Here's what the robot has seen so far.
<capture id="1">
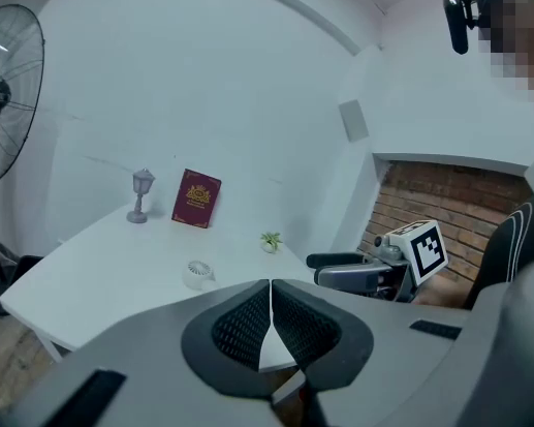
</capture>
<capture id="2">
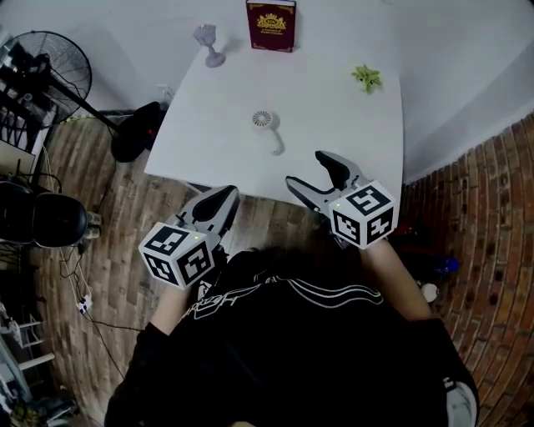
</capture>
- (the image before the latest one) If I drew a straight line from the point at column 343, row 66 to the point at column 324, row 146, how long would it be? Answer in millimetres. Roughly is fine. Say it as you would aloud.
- five hundred eighty-four millimetres
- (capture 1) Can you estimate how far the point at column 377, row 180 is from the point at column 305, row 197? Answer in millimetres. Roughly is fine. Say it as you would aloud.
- four hundred fifty-eight millimetres
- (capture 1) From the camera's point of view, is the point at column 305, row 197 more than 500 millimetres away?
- yes
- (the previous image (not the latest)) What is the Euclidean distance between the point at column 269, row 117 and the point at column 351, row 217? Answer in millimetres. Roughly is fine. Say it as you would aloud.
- six hundred seventy-one millimetres
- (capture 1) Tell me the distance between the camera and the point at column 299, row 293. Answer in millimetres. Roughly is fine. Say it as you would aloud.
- eighty millimetres
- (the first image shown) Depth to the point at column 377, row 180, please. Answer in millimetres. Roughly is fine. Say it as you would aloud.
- seven hundred ninety-three millimetres
